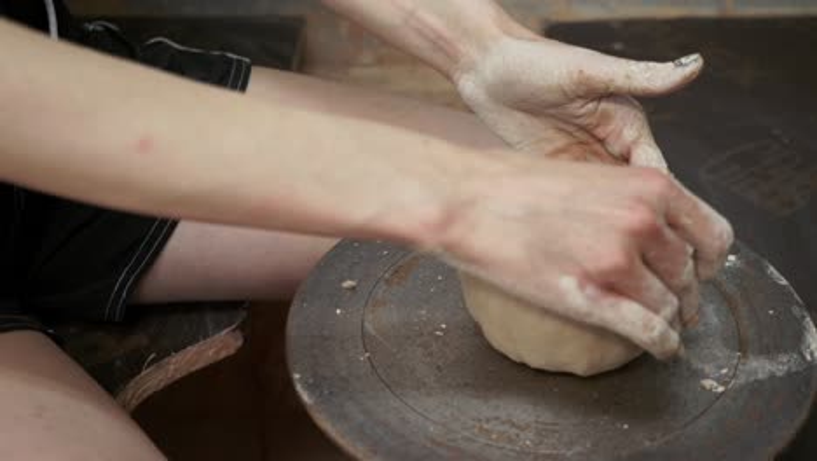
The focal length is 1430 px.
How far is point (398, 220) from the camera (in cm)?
75.8
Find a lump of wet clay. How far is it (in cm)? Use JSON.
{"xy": [542, 334], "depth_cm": 82.7}
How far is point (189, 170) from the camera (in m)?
0.743
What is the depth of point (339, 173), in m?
0.756
